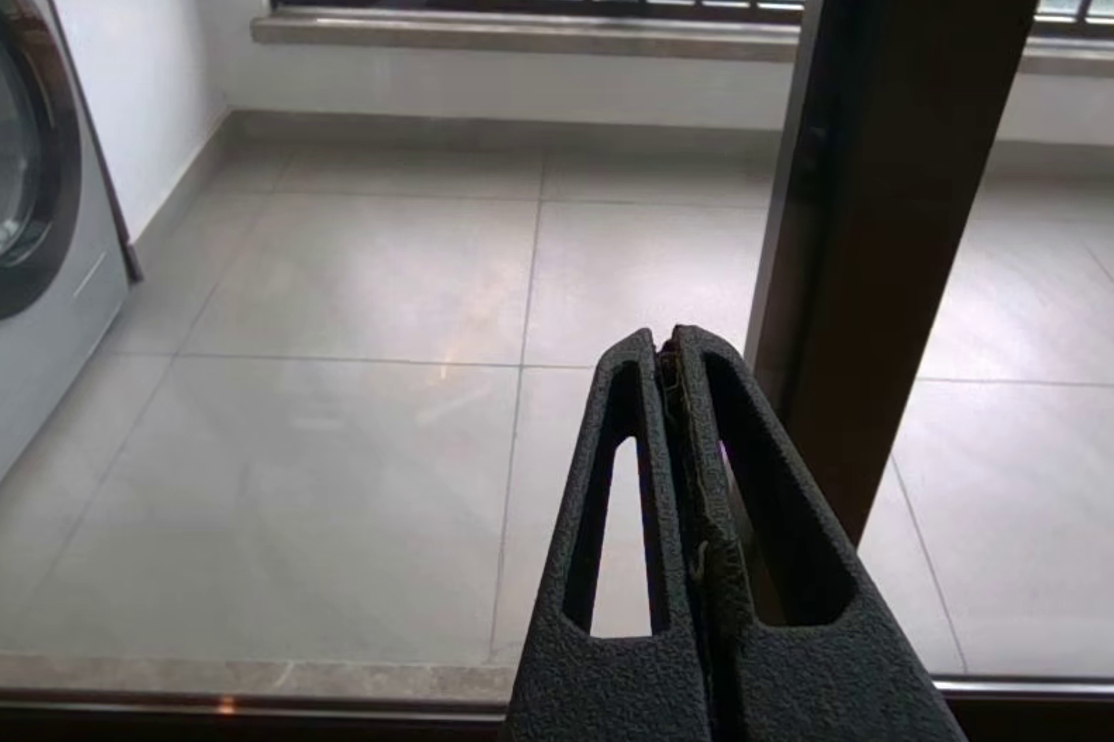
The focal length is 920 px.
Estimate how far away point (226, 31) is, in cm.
205.8
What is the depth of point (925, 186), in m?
0.558
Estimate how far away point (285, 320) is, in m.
1.665
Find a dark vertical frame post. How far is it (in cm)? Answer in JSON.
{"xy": [911, 34], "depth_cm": 49.7}
